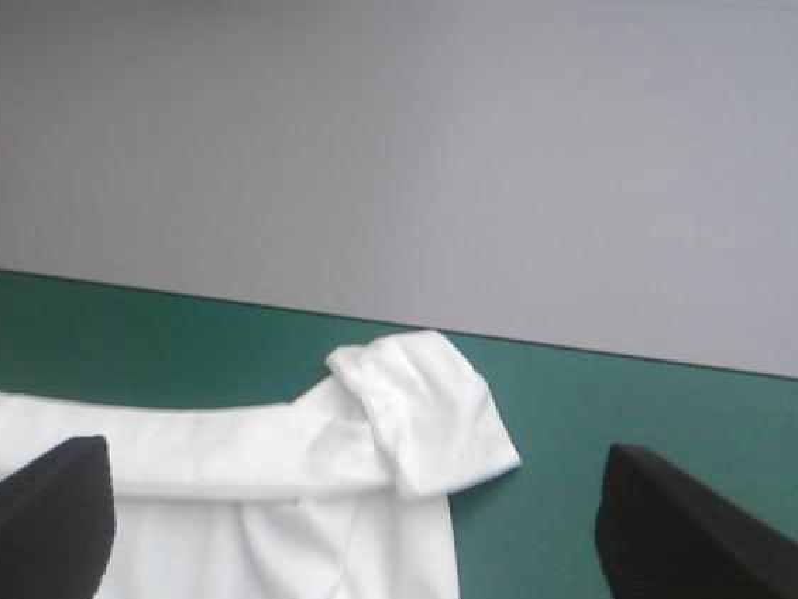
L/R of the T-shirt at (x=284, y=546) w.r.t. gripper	left
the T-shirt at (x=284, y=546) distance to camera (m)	0.345
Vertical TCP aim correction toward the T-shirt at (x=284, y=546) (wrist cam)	down
